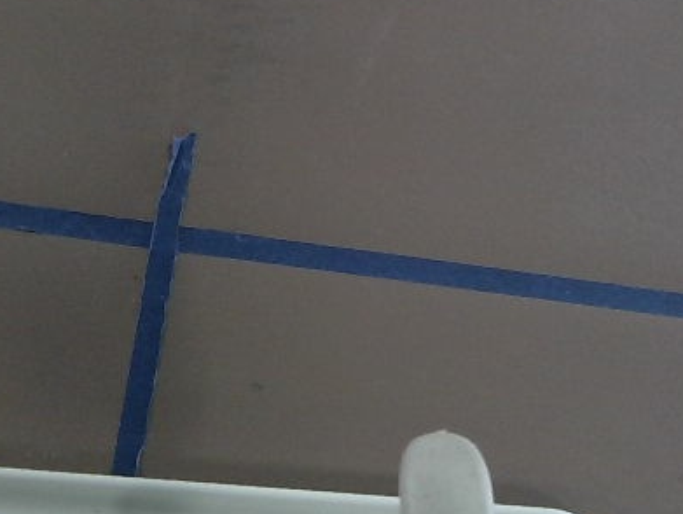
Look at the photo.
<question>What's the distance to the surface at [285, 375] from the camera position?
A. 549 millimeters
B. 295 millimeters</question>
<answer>B. 295 millimeters</answer>
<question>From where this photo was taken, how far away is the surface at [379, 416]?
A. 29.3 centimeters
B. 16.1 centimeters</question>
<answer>A. 29.3 centimeters</answer>
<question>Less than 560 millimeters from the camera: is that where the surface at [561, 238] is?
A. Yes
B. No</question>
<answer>A. Yes</answer>
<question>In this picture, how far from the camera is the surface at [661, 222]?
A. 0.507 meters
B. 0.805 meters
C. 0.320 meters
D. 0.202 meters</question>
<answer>C. 0.320 meters</answer>
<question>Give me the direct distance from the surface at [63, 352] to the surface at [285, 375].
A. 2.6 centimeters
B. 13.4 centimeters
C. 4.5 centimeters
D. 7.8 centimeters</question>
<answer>D. 7.8 centimeters</answer>
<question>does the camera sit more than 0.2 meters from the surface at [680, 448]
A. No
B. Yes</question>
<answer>B. Yes</answer>
